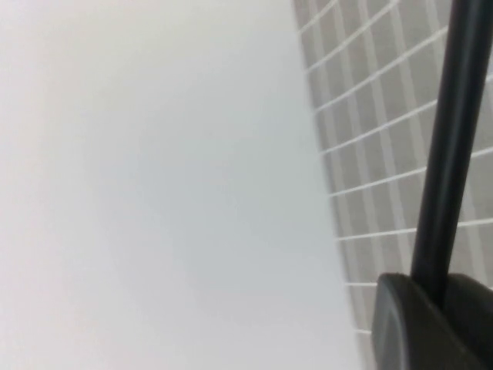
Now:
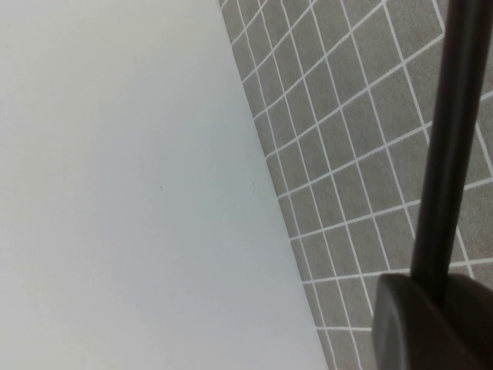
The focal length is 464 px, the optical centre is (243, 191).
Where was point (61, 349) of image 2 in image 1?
[107, 275]
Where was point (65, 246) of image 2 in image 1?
[115, 178]
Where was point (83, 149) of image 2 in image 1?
[136, 86]
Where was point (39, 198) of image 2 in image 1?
[93, 130]
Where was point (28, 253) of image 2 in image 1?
[81, 182]
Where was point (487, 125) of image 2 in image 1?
out of view
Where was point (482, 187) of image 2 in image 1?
out of view
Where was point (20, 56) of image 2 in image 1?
out of view
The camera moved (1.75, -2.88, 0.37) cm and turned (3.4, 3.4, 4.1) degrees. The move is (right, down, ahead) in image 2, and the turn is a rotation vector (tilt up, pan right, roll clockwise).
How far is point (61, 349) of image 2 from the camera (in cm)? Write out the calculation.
Same point in image 1: (107, 275)
Lens distortion: small
Without the rotation = (107, 275) rotated by (-3.4, -3.4, -4.1) degrees = (82, 317)
Shift in y = 317 - 349 = -32 px
Pixels from centre = 317 - 191 = 126 px
Depth = (focal length × move down - pixels from centre × move ahead) / shift = (464 × (-2.88) - 126 × 0.37) / (-32) = (-1336.32 - 46.62) / (-32) = -1382.94 / (-32) = 43.2 cm
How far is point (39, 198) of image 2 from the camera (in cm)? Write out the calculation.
Same point in image 1: (93, 130)
Lens distortion: small
Without the rotation = (93, 130) rotated by (-3.4, -3.4, -4.1) degrees = (60, 169)
Shift in y = 169 - 198 = -29 px
Pixels from centre = 169 - 191 = -22 px
Depth = (focal length × move down - pixels from centre × move ahead) / shift = (464 × (-2.88) - (-22) × 0.37) / (-29) = (-1336.32 - (-8.14)) / (-29) = -1328.18 / (-29) = 45.8 cm
